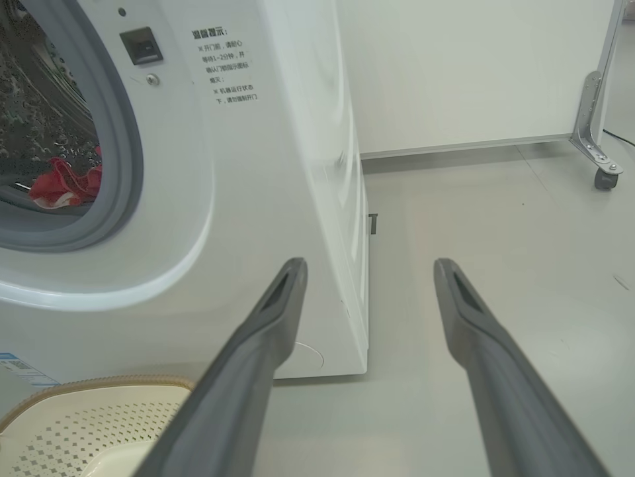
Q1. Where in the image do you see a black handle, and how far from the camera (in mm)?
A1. I can't spot any black handle.

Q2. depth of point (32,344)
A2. 469 mm

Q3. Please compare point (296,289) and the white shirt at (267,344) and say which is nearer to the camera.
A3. This image doesn't seem to have a white shirt in it.

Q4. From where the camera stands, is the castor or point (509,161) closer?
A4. The castor

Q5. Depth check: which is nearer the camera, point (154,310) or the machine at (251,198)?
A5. The machine at (251,198)

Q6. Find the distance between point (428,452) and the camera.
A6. 384 mm

